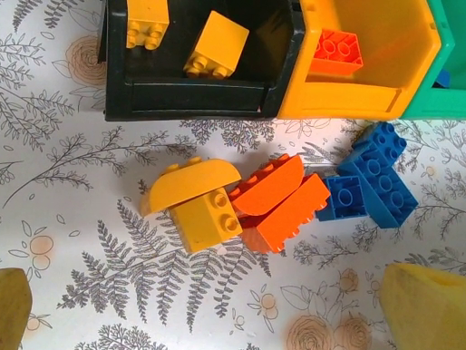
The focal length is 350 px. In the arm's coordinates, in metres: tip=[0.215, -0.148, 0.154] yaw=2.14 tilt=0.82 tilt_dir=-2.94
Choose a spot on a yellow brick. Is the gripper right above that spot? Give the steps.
Yellow brick: at (206, 220)
Spot straight below the gripper: (123, 272)
Offset right in the image ≈ 0.045 m
Offset up in the image ≈ 0.030 m
Image right, in the arm's axes = (cos(yaw), sin(yaw)) = (cos(2.14), sin(2.14)) = (-0.539, 0.842)
Image up, in the arm's axes = (-sin(yaw), cos(yaw)) = (-0.842, -0.539)
Move = offset right × image right + offset up × image up = 0.045 × (-0.539, 0.842) + 0.030 × (-0.842, -0.539) = (-0.050, 0.022) m
New position = tip + move = (0.215, -0.148) + (-0.050, 0.022) = (0.165, -0.126) m
Length of the move = √((-0.050)² + 0.022²) = 0.055 m
Lined up (within 0.02 m)? 0.055 ≥ 0.02, so no
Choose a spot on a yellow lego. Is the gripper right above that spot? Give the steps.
Yellow lego: at (216, 54)
Spot straight below the gripper: (123, 272)
Offset right in the image ≈ 0.051 m
Offset up in the image ≈ 0.143 m
Image right, in the arm's axes = (cos(yaw), sin(yaw)) = (cos(2.14), sin(2.14)) = (-0.539, 0.842)
Image up, in the arm's axes = (-sin(yaw), cos(yaw)) = (-0.842, -0.539)
Move = offset right × image right + offset up × image up = 0.051 × (-0.539, 0.842) + 0.143 × (-0.842, -0.539) = (-0.148, -0.034) m
New position = tip + move = (0.215, -0.148) + (-0.148, -0.034) = (0.067, -0.182) m
Length of the move = √((-0.148)² + (-0.034)²) = 0.152 m
Lined up (within 0.02 m)? 0.152 ≥ 0.02, so no
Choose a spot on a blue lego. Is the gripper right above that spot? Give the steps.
Blue lego: at (344, 201)
Spot straight below the gripper: (123, 272)
Offset right in the image ≈ 0.162 m
Offset up in the image ≈ 0.048 m
Image right, in the arm's axes = (cos(yaw), sin(yaw)) = (cos(2.14), sin(2.14)) = (-0.539, 0.842)
Image up, in the arm's axes = (-sin(yaw), cos(yaw)) = (-0.842, -0.539)
Move = offset right × image right + offset up × image up = 0.162 × (-0.539, 0.842) + 0.048 × (-0.842, -0.539) = (-0.128, 0.111) m
New position = tip + move = (0.215, -0.148) + (-0.128, 0.111) = (0.087, -0.037) m
Length of the move = √((-0.128)² + 0.111²) = 0.169 m
Lined up (within 0.02 m)? 0.169 ≥ 0.02, so no
